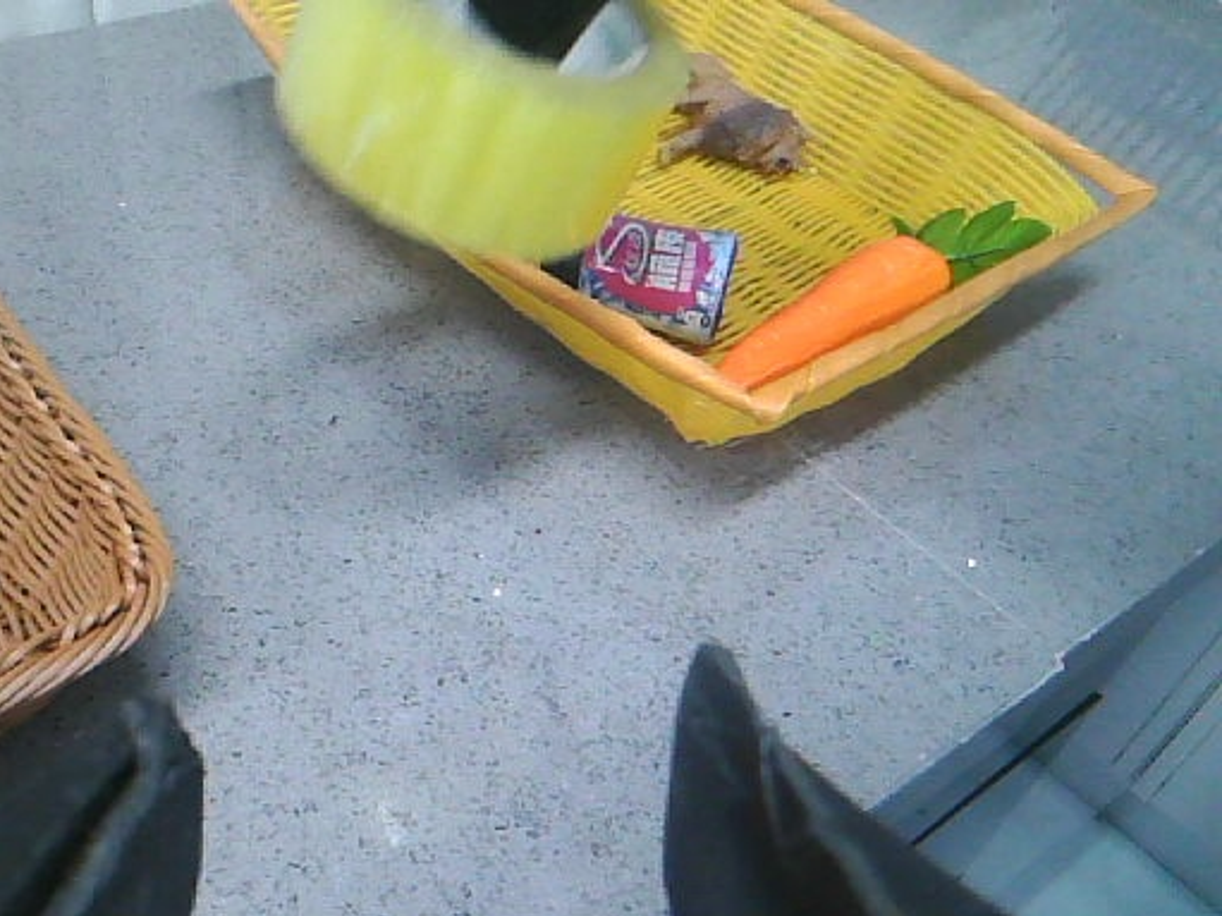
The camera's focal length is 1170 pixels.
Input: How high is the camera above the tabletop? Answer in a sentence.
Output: The camera is at 0.314 m.
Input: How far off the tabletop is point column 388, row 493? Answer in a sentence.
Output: Its height is 0.000 m.
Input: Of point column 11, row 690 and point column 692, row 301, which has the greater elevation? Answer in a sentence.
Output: Point column 11, row 690 is higher.
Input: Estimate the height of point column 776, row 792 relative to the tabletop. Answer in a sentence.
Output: It's 0.233 m up.
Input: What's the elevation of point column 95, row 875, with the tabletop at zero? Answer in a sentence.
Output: Its height is 0.232 m.
